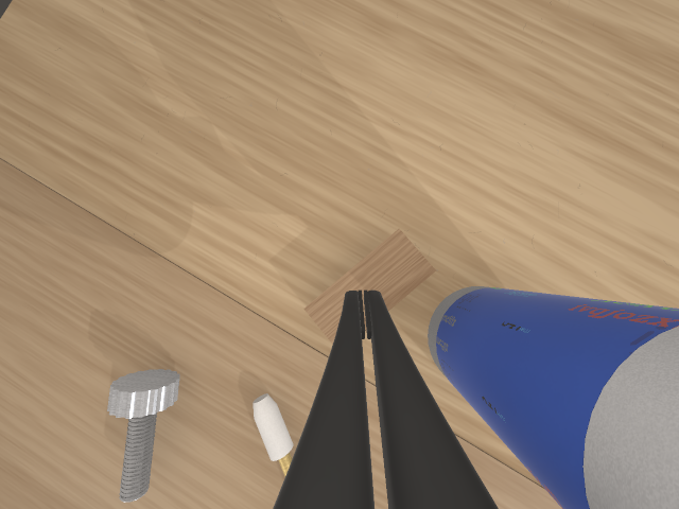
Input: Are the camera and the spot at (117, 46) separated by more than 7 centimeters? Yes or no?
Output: yes
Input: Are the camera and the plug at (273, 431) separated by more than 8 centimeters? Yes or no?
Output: yes
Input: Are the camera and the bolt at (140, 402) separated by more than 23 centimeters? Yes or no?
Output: no
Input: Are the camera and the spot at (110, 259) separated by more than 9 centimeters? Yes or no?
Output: yes
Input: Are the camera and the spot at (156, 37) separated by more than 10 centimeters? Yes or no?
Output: yes
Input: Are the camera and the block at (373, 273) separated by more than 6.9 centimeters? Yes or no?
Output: yes
